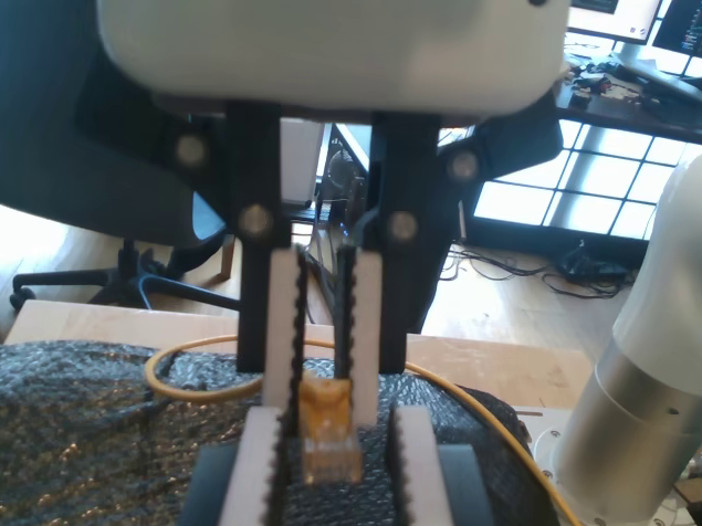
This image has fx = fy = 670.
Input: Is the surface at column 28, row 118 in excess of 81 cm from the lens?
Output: yes
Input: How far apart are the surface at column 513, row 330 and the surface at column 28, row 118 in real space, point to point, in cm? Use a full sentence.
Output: The surface at column 513, row 330 and the surface at column 28, row 118 sit about 161.6 cm from each other.
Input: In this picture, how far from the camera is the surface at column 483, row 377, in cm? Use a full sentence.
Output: The z-distance from the camera to the surface at column 483, row 377 is 71.5 cm.
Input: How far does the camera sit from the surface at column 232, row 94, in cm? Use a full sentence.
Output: From the viewpoint of this photo, the surface at column 232, row 94 is 12.6 cm away.
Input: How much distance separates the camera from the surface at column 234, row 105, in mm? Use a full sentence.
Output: The surface at column 234, row 105 sits 131 mm from the camera.
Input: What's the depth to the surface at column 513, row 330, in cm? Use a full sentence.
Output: From the lens, the surface at column 513, row 330 is about 226.0 cm away.
